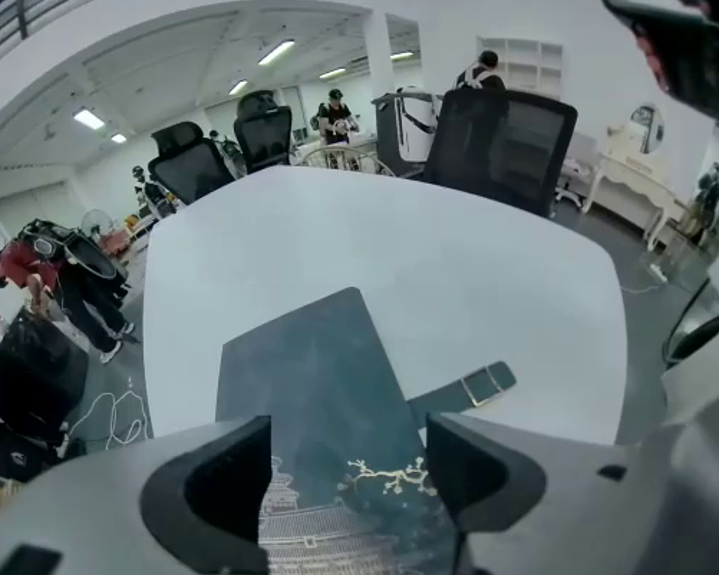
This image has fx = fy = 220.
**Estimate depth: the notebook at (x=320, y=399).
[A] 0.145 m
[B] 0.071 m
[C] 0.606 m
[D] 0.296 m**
A

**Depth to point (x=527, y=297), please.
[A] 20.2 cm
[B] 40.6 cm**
A

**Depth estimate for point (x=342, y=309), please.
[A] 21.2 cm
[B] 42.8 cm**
A

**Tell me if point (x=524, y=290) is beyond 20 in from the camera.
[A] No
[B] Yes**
A

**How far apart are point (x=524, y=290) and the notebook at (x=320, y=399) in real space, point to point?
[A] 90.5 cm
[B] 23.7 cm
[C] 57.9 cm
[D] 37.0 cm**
B

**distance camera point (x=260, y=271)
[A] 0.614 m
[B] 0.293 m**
B

